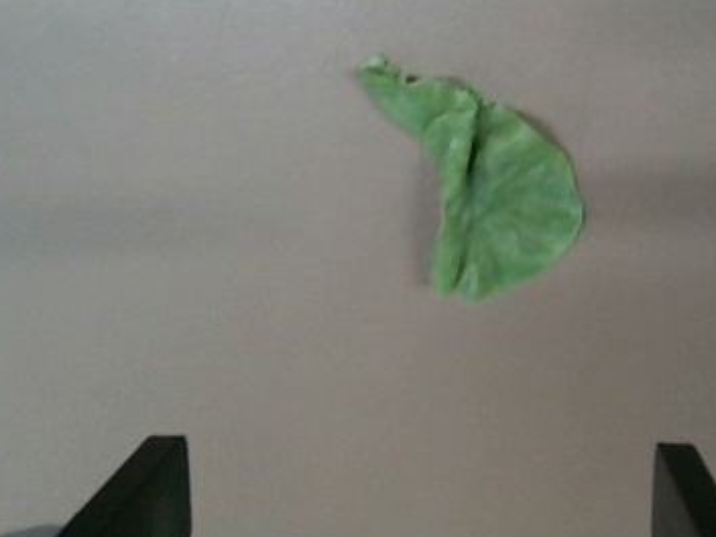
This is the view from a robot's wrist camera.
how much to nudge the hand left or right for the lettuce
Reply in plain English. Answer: That's 2.2 cm to the right.
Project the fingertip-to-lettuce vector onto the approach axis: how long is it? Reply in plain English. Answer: Close to 26.9 cm.
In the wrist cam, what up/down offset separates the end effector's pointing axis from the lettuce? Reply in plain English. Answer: Moving 3.3 cm up aligns it.
